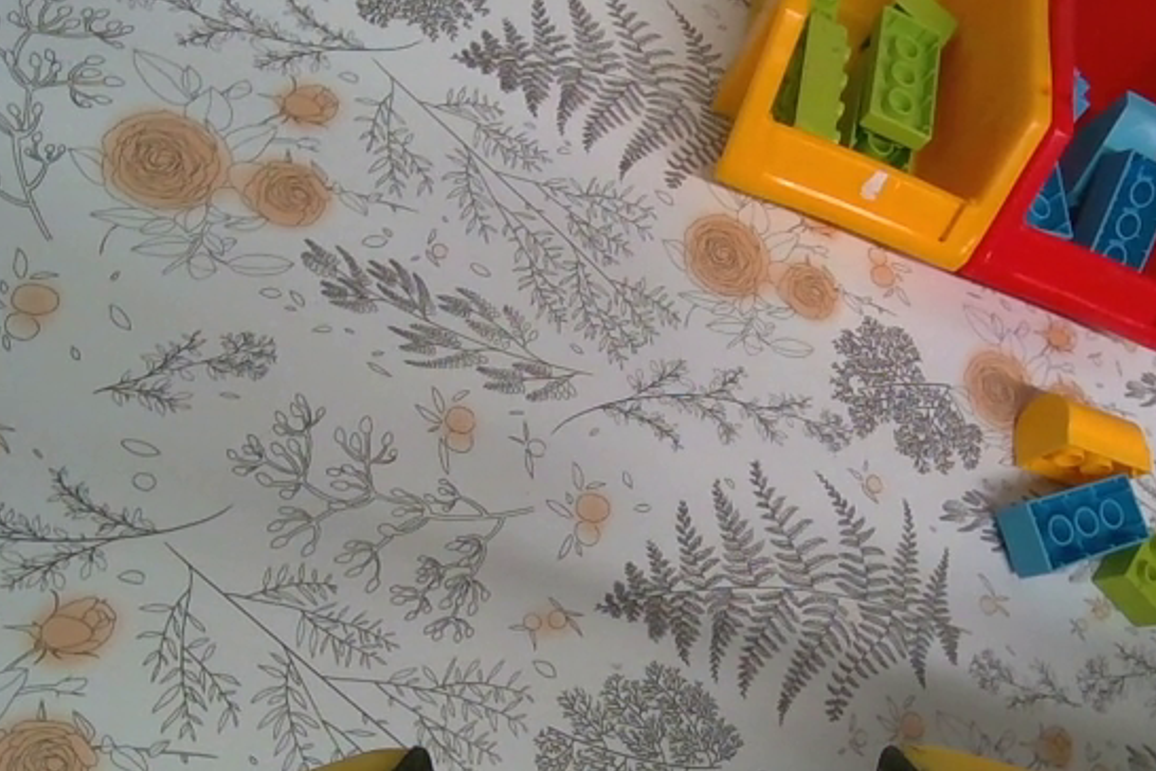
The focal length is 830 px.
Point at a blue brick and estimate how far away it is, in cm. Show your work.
Location: (1072, 526)
Opposite edges: (1062, 493), (1082, 560)
Apparent span = sqrt((1082 - 1062)**2 + (560 - 493)**2) = 70 px
Physical span ~ 3.0 cm
Depth = focal length * physical span / apparent span = 830 * 3.0 / 70 = 35.6 cm
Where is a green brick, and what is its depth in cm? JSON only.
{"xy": [1144, 579], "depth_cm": 36.1}
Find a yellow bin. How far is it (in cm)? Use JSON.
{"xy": [932, 212], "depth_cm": 34.8}
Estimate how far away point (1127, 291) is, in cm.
37.7
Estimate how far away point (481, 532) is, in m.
0.292
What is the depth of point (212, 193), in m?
0.290
